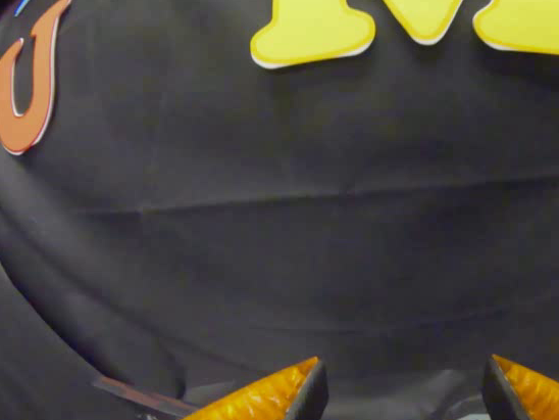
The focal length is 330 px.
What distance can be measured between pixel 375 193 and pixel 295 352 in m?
0.457

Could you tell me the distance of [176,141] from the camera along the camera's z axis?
1.321ft

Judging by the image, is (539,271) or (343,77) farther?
(539,271)

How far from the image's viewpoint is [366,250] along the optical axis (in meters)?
0.440

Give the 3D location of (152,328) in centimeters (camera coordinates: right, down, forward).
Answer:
(-33.0, 29.5, 71.9)

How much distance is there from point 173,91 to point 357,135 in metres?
0.226

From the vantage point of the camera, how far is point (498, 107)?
27.8 centimetres

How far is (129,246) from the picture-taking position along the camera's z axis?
0.553 m

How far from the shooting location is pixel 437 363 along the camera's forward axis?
1.919ft

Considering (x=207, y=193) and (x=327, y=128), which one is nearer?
(x=327, y=128)

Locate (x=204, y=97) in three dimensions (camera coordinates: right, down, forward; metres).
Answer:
(-0.095, -0.142, 0.356)

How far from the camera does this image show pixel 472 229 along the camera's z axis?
1.258 ft

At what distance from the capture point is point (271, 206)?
16.83 inches

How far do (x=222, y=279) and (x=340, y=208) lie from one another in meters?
0.256

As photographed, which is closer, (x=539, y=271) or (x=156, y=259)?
(x=539, y=271)

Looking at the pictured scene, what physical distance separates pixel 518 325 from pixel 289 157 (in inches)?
21.56

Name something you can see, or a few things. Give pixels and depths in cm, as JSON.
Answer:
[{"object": "booth wall", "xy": [404, 241], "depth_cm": 41.6}]

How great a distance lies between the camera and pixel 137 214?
498 mm
